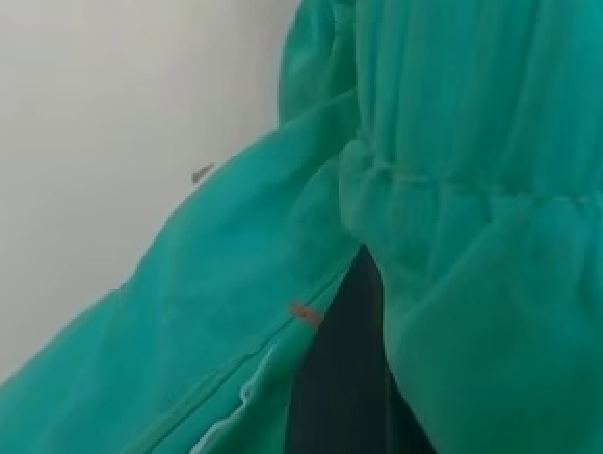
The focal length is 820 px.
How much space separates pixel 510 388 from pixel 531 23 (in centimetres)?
2.6

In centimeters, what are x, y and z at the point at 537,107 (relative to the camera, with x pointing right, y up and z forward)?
(1.6, 0.8, 5.5)

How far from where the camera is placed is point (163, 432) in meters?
0.108

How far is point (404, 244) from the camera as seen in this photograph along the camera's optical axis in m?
0.062

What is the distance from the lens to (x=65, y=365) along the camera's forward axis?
0.127 meters

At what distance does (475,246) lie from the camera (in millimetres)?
59

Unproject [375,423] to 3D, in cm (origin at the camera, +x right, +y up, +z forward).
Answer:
(0.6, -1.5, 6.3)

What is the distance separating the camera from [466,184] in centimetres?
5.9

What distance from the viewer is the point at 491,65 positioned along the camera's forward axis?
0.185ft

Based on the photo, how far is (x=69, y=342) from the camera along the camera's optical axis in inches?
5.10

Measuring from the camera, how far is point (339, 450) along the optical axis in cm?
6.3

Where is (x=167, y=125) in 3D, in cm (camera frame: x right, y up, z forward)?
(-3.2, 2.4, 20.0)

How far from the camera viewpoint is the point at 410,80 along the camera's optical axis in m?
0.060
